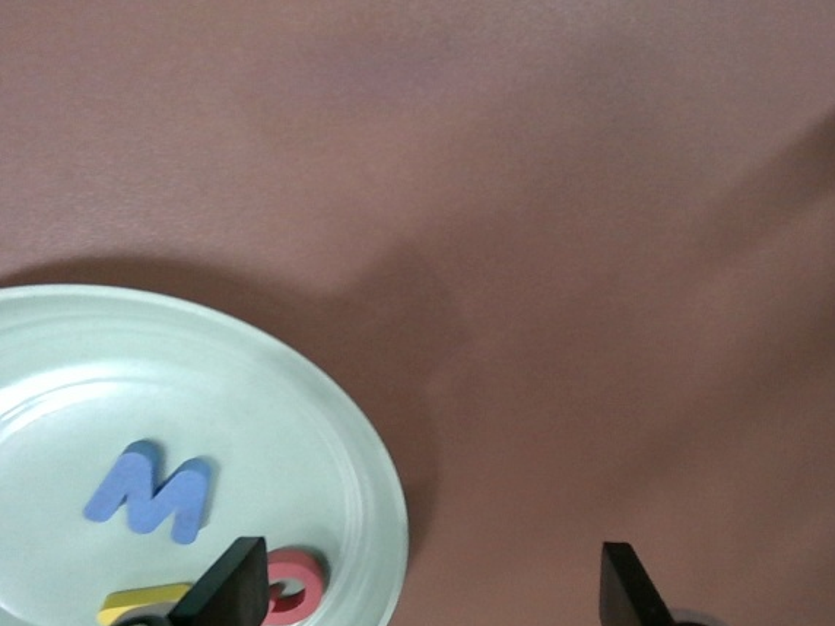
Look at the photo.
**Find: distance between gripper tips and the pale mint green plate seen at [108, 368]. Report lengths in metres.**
About 0.131 m.

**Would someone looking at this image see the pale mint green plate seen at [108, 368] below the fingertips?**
No.

